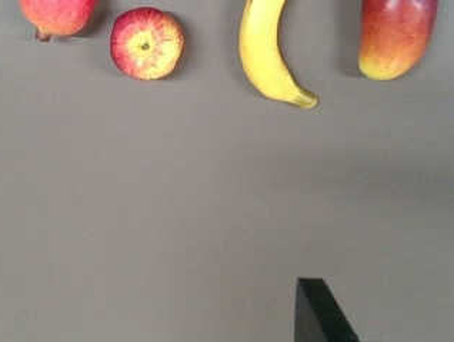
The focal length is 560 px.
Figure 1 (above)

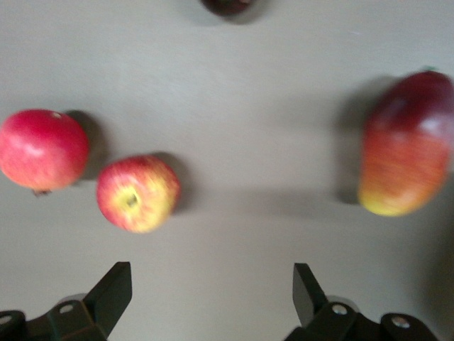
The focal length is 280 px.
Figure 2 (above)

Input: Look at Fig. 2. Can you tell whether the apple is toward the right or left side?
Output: left
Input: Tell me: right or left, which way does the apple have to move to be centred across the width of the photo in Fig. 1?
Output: right
